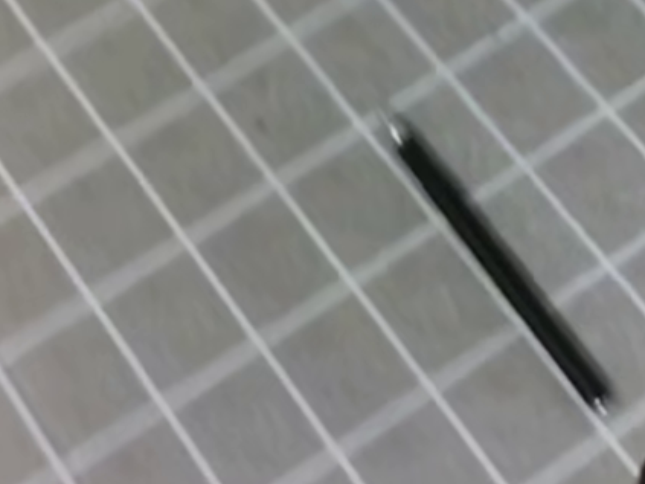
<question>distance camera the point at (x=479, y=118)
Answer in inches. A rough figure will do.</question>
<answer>14 in or so.</answer>
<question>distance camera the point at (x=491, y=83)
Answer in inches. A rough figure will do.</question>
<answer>14 in or so.</answer>
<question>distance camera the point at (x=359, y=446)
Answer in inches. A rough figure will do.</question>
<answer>12 in or so.</answer>
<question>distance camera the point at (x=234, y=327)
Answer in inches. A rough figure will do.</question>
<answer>13 in or so.</answer>
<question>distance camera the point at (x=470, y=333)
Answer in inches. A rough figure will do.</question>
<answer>13 in or so.</answer>
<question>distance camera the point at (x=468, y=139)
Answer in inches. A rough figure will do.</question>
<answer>14 in or so.</answer>
